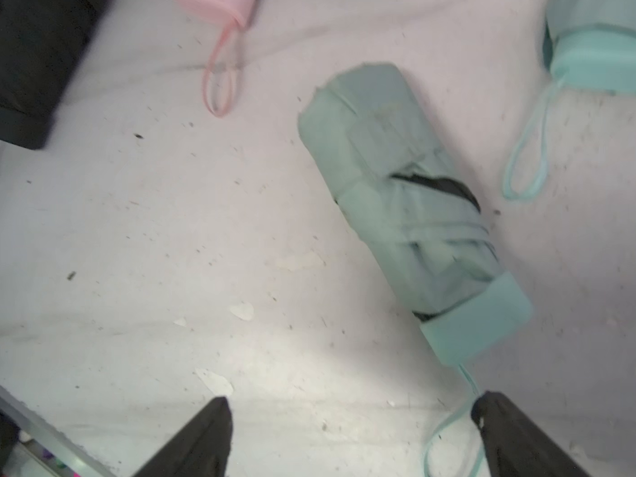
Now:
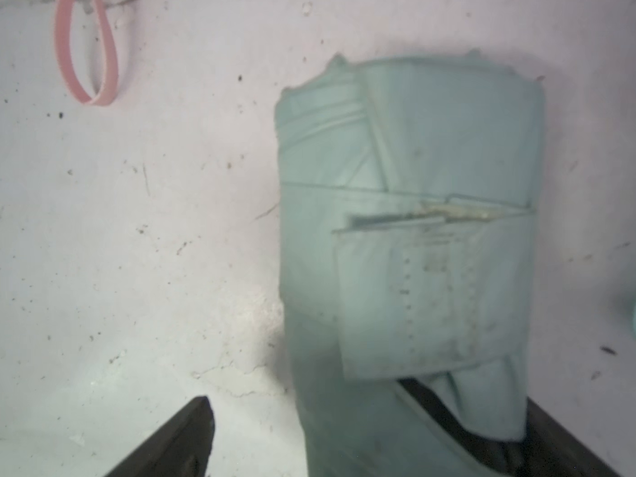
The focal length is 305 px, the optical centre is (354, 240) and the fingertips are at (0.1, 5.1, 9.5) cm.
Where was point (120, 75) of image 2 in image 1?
[232, 101]
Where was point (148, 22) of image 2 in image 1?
[249, 76]
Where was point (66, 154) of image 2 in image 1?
[193, 144]
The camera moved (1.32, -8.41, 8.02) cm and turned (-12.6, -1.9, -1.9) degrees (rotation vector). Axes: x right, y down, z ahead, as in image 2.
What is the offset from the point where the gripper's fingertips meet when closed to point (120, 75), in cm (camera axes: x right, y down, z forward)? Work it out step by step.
In image 1: (232, 101)
Lens distortion: small
Without the rotation = (232, 101) rotated by (12.6, 1.9, 1.9) degrees = (234, 7)
Disparity in x = 234 - 120 = 114 px
Pixels from centre = 234 - 354 = -120 px
Depth = (focal length * move right - pixels from centre * move ahead) / disparity = (305 * 1.32 - (-120) * 8.02) / 114 = (402.6 - (-962.4)) / 114 = 1365 / 114 = 12.0 cm
Right of the camera: about -9.3 cm
Down from the camera: about -6.1 cm
From the fingertips = (right, down, depth) - fingertips = (-9.3, -6.1, 12.0) - (0.1, 5.1, 9.5) = (-9.4, -11.2, 2.5) cm
Would closing now pinch that exact spot? no
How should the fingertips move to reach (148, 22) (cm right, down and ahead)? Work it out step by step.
In image 1: (249, 76)
Lens distortion: small
Without the rotation = (249, 76) rotated by (12.6, 1.9, 1.9) degrees = (252, -25)
Disparity in x = 252 - 148 = 104 px
Pixels from centre = 252 - 354 = -102 px
Depth = (focal length * move right - pixels from centre * move ahead) / disparity = (305 * 1.32 - (-102) * 8.02) / 104 = (402.6 - (-818.04)) / 104 = 1220.64 / 104 = 11.7 cm
Right of the camera: about -8.0 cm
Down from the camera: about -7.8 cm
From the fingertips = (right, down, depth) - fingertips = (-8.0, -7.8, 11.7) - (0.1, 5.1, 9.5) = (-8.1, -12.9, 2.2) cm
Would closing now pinch that exact spot? no
